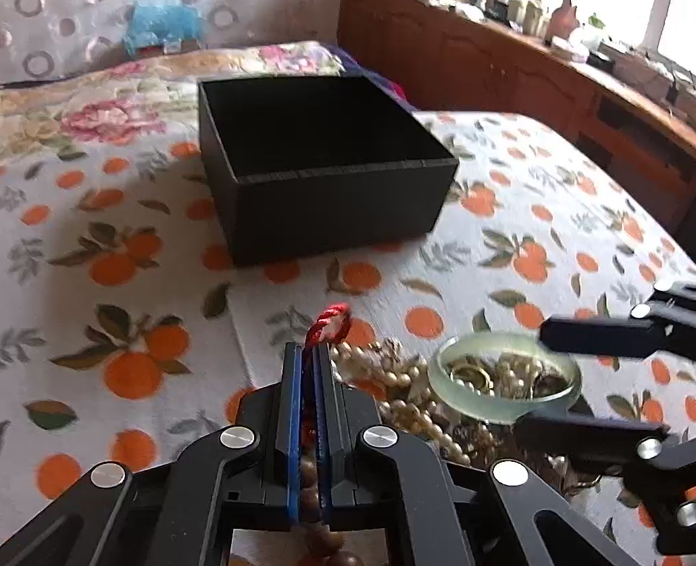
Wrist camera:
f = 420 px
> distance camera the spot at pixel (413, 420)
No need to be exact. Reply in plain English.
Seen from the camera, the spot at pixel (413, 420) lies at a depth of 7 inches.
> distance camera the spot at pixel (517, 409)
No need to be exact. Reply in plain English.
Seen from the camera, the spot at pixel (517, 409) lies at a depth of 6 inches.
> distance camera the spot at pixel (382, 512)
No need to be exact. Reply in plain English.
Seen from the camera, the spot at pixel (382, 512) lies at a depth of 3 inches.
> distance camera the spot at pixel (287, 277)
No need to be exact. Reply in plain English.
Seen from the camera, the spot at pixel (287, 277) lies at a depth of 9 inches.
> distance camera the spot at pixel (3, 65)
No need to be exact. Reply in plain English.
Seen from the camera, the spot at pixel (3, 65) lies at a depth of 47 inches.
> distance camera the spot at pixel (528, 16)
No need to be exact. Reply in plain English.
Seen from the camera, the spot at pixel (528, 16) lies at a depth of 53 inches.
